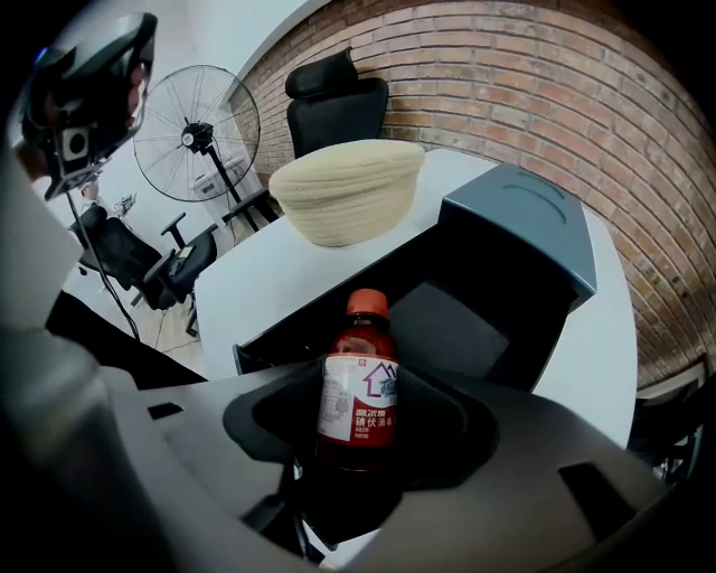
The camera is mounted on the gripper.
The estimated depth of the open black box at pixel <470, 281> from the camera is 16.4 cm.
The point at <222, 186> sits 134.1 cm from the camera.
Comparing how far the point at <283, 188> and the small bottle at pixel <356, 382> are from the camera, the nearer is the small bottle at pixel <356, 382>.
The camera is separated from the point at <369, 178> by 15.5 cm.
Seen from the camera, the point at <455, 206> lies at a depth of 13.3 cm.
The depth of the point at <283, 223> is 27.5 cm.
